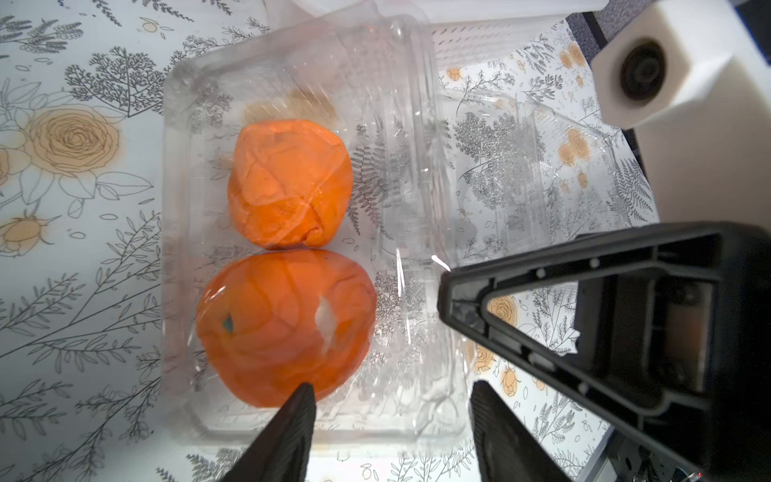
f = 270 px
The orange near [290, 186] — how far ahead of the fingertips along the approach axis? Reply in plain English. Counting only the direction the gripper points, the orange near [290, 186] is ahead of the jaw tips by 6.3 centimetres.
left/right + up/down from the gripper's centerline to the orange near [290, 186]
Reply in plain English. Before approaching the orange near [290, 186], the arm must first move 4.7 centimetres left and 5.1 centimetres up.
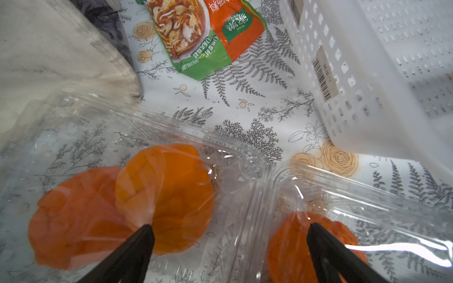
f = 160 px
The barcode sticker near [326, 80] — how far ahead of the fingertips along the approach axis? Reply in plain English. Counting only the direction the gripper points, the barcode sticker near [326, 80] is ahead of the jaw tips by 8.0 centimetres.
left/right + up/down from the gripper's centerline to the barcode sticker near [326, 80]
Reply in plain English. Before approaching the barcode sticker near [326, 80], the arm must first move 8.3 centimetres right and 7.0 centimetres up.
